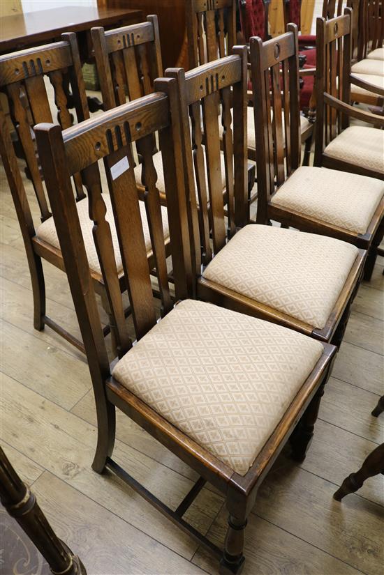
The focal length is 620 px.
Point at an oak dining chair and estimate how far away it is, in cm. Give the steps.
Position in the image: (255, 249)
Opposite edges: (190, 71), (312, 336)
Size in pixels = √((312 − 190)² + (336 − 71)²) = 292 px
Real size ≈ 72.2 cm
Depth = focal length × real size / size in pixels = 620 × 72.2 / 292 = 153.3 cm
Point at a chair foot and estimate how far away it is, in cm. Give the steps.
Position in the image: (306, 428)
Opposite edges: (294, 460), (324, 383)
Size in pixels = √((324 − 294)² + (460 − 383)²) = 83 px
Real size ≈ 20.5 cm
Depth = focal length × real size / size in pixels = 620 × 20.5 / 83 = 153.1 cm
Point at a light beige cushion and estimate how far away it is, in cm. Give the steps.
Position in the image: (219, 377)
Opposite edges: (123, 358), (297, 392)
Size in pixels = √((297 − 123)² + (392 − 358)²) = 177 px
Real size ≈ 36.7 cm
Depth = focal length × real size / size in pixels = 620 × 36.7 / 177 = 128.6 cm
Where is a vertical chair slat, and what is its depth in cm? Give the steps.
Position in the image: (213, 169)
Opposite edges: (208, 79), (219, 249)
Size in pixels = √((219 − 208)² + (249 − 79)²) = 170 px
Real size ≈ 42.0 cm
Depth = focal length × real size / size in pixels = 620 × 42.0 / 170 = 153.2 cm
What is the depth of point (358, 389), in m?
1.776
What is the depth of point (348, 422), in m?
1.687
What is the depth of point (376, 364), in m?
1.850
